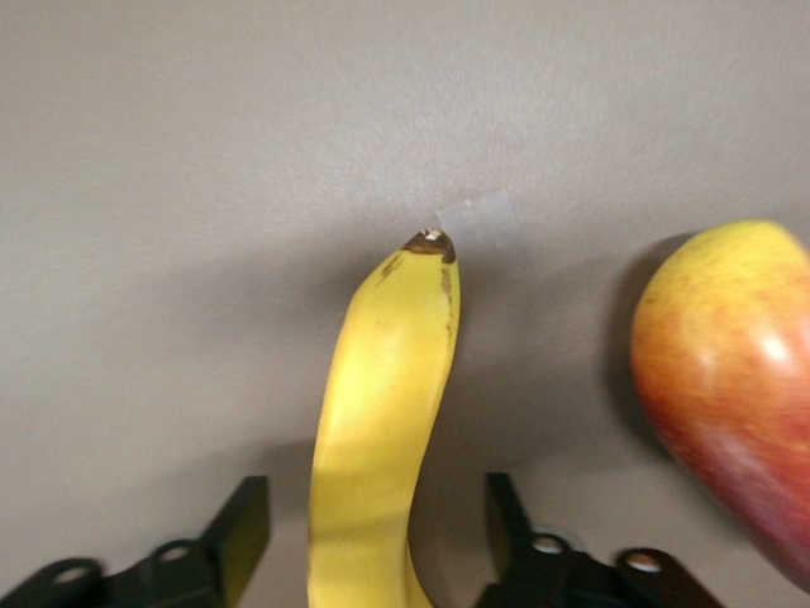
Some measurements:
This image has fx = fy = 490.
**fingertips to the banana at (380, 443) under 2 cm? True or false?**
False

